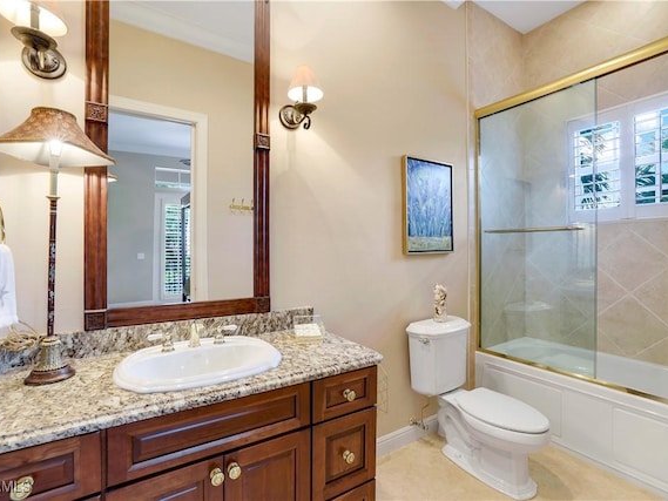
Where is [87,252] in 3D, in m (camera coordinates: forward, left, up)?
(1.21, 0.94, -0.01)

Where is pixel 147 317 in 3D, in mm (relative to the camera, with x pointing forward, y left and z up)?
(1313, 769, -276)

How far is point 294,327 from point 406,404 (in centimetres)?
106

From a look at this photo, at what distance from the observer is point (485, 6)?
8.57ft

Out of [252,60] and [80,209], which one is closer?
[80,209]

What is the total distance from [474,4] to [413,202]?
1759mm

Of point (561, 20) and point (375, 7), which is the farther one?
point (561, 20)

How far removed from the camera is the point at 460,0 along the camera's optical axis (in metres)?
2.38

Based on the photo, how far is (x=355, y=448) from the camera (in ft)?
4.04

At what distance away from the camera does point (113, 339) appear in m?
1.23

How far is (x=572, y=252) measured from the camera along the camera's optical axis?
8.09 ft

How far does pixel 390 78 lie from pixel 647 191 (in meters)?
1.97

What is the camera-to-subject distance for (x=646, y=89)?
7.53 ft

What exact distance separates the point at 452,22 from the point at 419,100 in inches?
29.5

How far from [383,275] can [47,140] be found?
5.44 feet

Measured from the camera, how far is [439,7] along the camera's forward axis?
233 cm

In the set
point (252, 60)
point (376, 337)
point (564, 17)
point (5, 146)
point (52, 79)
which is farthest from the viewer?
point (564, 17)

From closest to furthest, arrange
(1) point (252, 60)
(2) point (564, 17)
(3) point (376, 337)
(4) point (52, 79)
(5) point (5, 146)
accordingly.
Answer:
(5) point (5, 146) → (4) point (52, 79) → (1) point (252, 60) → (3) point (376, 337) → (2) point (564, 17)

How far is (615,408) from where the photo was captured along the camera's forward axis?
1.86m

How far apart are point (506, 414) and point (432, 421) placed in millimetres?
647

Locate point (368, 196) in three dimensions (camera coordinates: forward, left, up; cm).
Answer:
(196, -20, 32)

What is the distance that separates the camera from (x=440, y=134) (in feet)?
7.67
